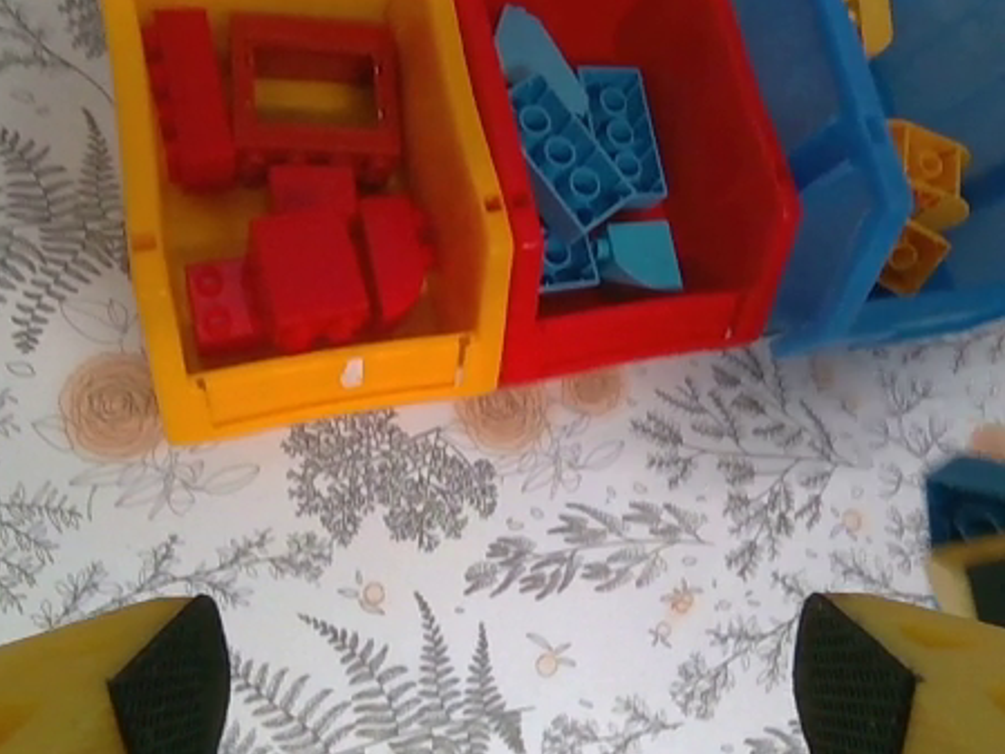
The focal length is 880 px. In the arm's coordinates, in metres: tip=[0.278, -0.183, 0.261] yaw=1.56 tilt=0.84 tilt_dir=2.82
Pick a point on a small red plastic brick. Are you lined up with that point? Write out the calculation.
Small red plastic brick: at (224, 316)
Spot straight below the gripper: (291, 629)
Gap right in the image ≈ -0.033 m
Gap up in the image ≈ 0.108 m
Image right, in the arm's axes = (cos(yaw), sin(yaw)) = (cos(1.56), sin(1.56)) = (0.011, 1.000)
Image up, in the arm's axes = (-sin(yaw), cos(yaw)) = (-1.000, 0.011)
Move = gap right × image right + gap up × image up = -0.033 × (0.011, 1.000) + 0.108 × (-1.000, 0.011) = (-0.108, -0.032) m
Target = tip + move = (0.278, -0.183) + (-0.108, -0.032) = (0.170, -0.215) m
Length of the move = √((-0.108)² + (-0.032)²) = 0.113 m
Lined up (within 0.02 m)? 0.113 ≥ 0.02, so no
